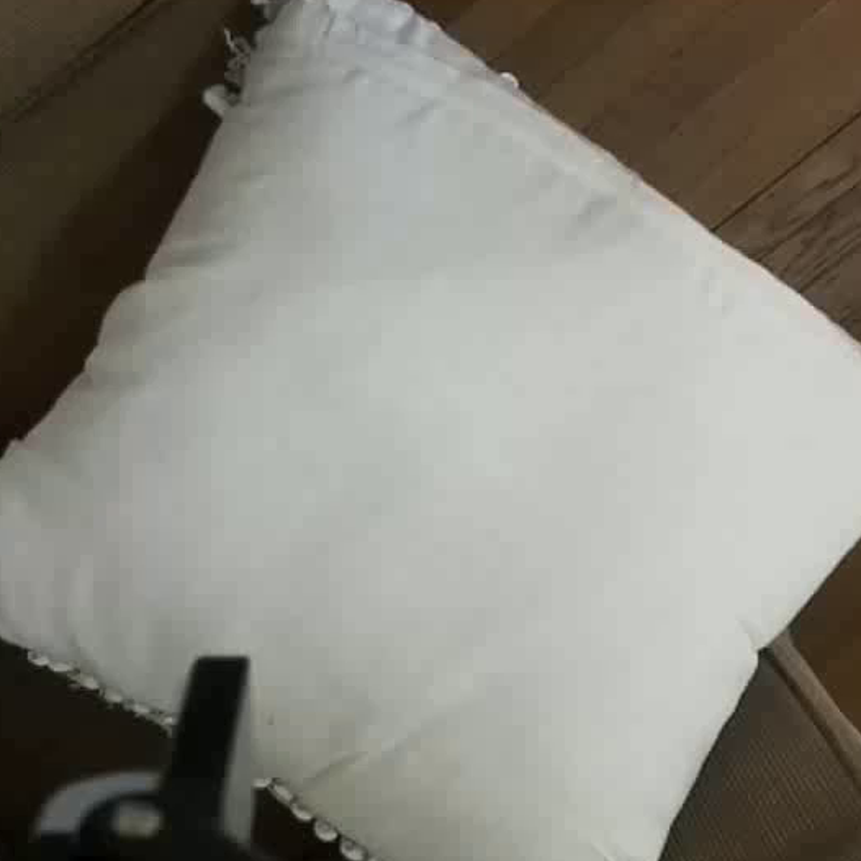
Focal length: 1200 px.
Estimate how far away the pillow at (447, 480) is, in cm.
68.0
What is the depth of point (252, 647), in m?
0.648
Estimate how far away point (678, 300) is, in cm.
65.8
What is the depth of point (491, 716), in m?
0.647
